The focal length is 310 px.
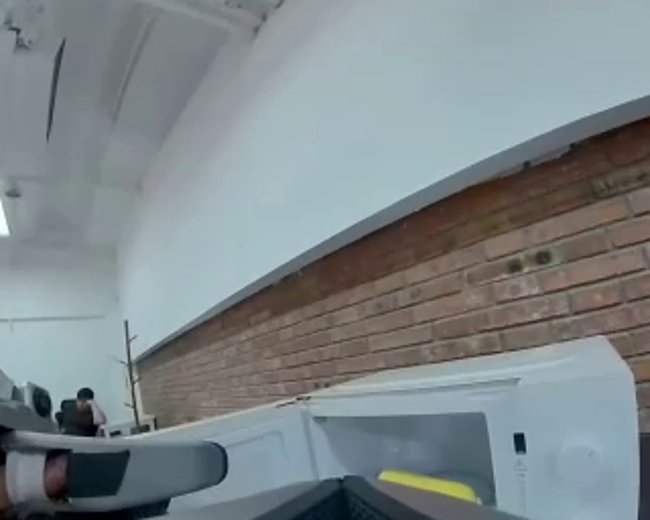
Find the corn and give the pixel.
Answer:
(427, 484)

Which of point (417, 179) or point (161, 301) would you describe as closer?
point (417, 179)

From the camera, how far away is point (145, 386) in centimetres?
322.0

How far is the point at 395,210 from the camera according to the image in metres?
0.849

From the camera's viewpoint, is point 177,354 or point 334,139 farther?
point 177,354

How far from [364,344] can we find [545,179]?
2.338 ft

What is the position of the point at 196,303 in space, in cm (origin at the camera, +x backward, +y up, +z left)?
(-172.2, -23.3, 75.2)

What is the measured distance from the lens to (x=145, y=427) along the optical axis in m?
2.741

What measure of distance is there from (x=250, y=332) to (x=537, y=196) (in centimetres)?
133.2

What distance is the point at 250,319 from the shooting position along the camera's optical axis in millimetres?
1509

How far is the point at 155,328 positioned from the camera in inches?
92.96

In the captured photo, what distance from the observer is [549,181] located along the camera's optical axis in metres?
0.638

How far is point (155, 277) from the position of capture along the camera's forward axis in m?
2.383

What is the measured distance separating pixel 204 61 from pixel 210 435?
2399mm

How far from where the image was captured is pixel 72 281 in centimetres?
353.7

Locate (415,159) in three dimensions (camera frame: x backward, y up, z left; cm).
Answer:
(-77.4, 26.3, -22.6)

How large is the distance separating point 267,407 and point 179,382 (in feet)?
7.576

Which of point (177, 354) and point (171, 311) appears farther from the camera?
point (177, 354)
